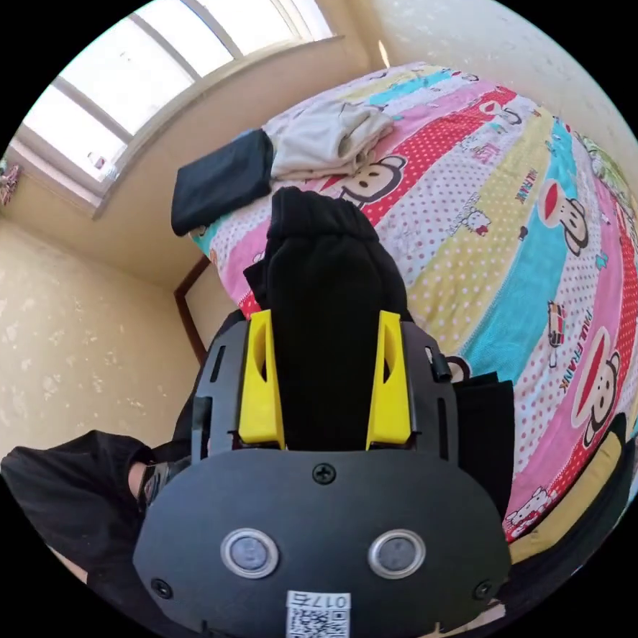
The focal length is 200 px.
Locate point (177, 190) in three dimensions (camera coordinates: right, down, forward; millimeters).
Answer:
(-480, -429, 502)

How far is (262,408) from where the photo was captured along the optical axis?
88 mm

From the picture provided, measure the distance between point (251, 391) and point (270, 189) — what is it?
0.534m

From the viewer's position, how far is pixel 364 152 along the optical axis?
0.383 m

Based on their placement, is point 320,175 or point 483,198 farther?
point 320,175

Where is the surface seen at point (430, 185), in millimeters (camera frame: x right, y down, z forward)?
(223, -270, 317)

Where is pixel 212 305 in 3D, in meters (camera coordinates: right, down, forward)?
(-0.756, -0.096, 1.326)

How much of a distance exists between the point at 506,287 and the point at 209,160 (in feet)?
2.904

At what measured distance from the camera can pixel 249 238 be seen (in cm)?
42.3

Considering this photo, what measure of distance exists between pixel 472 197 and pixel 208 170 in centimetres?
73.2

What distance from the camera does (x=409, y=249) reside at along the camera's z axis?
30.3 centimetres

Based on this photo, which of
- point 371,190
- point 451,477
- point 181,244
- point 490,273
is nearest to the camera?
point 451,477

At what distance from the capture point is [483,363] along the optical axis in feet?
0.757

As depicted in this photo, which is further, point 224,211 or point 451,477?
point 224,211

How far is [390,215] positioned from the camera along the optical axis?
1.084 ft

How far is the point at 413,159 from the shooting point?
345 millimetres

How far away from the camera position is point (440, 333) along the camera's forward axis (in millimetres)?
260

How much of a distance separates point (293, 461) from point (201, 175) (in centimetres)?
77.0

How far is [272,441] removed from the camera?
0.079 meters

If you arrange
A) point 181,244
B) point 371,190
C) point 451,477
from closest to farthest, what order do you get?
point 451,477, point 371,190, point 181,244

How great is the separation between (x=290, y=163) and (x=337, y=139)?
13.3 centimetres

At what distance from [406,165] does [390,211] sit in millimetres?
151

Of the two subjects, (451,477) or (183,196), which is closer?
(451,477)
